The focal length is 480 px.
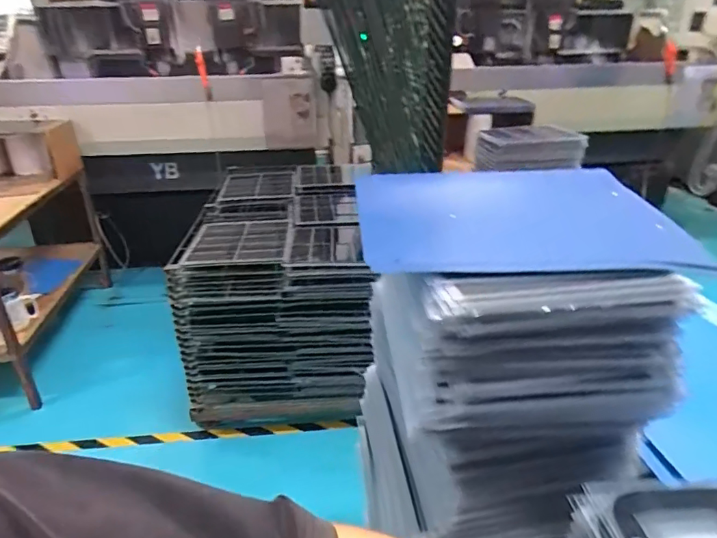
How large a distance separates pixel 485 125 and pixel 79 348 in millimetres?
2044

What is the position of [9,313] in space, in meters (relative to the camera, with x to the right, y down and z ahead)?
(-1.216, 0.156, 1.640)

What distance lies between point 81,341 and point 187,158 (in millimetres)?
989

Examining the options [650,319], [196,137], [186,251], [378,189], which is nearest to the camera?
[650,319]

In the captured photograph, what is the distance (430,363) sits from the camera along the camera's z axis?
15.47 inches

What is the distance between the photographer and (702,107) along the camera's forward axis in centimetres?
233.3

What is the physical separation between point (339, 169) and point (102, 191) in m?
1.247

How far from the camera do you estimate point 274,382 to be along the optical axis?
56.85 inches

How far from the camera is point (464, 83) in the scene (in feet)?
7.147

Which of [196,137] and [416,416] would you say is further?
[196,137]

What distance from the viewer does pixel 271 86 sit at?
204.6 centimetres

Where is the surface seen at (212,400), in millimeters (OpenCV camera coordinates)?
(-450, 403, 1464)

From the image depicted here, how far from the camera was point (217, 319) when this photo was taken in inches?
52.80

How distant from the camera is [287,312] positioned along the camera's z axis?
4.377ft

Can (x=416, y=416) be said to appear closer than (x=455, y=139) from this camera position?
Yes

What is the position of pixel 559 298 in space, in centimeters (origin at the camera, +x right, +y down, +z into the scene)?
(15.6, 2.3, 37.9)

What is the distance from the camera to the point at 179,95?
6.592ft

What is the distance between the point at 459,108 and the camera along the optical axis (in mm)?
2066

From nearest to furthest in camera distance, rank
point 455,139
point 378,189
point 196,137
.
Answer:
1. point 378,189
2. point 455,139
3. point 196,137

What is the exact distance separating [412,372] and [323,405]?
113.4cm

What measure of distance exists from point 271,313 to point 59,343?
1457 mm

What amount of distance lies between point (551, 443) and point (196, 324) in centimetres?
110.8
